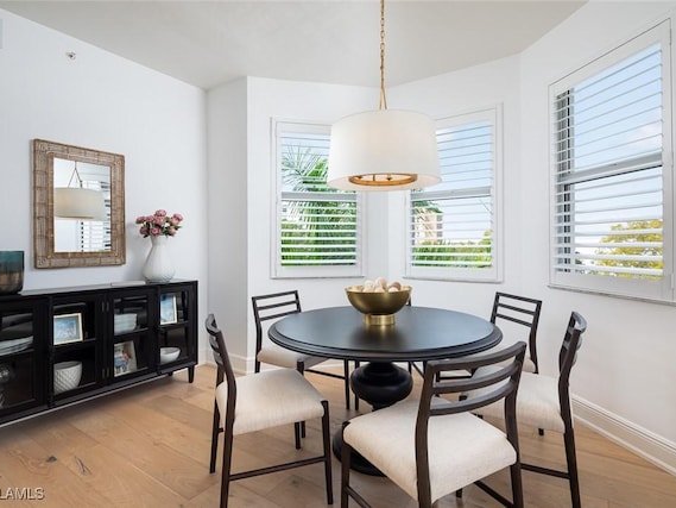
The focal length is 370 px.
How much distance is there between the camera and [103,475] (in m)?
1.94

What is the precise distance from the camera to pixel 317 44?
2915mm

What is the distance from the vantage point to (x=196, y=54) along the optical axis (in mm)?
3092

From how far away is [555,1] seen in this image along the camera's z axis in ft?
7.87

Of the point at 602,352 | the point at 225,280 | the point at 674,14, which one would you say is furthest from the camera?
the point at 225,280

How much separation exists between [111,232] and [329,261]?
1910 millimetres

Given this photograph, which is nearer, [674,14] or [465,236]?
[674,14]

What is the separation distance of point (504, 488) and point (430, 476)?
92 cm

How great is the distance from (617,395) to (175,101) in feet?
14.0

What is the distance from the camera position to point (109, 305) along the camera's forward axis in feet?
8.81

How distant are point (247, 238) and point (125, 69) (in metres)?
1.77

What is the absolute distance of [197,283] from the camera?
11.0 feet

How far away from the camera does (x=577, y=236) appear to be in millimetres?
2518

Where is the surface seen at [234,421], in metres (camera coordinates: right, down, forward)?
(-0.45, 0.73, 1.60)

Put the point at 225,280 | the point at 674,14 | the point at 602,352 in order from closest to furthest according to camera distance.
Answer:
1. the point at 674,14
2. the point at 602,352
3. the point at 225,280

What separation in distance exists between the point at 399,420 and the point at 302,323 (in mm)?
812

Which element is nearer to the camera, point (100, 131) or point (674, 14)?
point (674, 14)

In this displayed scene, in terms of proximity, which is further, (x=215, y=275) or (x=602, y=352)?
(x=215, y=275)

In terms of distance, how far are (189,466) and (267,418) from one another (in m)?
0.77

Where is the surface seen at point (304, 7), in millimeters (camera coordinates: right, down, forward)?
(-224, -1662, 2476)

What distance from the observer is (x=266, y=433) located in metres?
2.38

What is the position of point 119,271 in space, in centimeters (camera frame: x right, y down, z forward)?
(-187, 15, 315)

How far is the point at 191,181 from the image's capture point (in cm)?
369
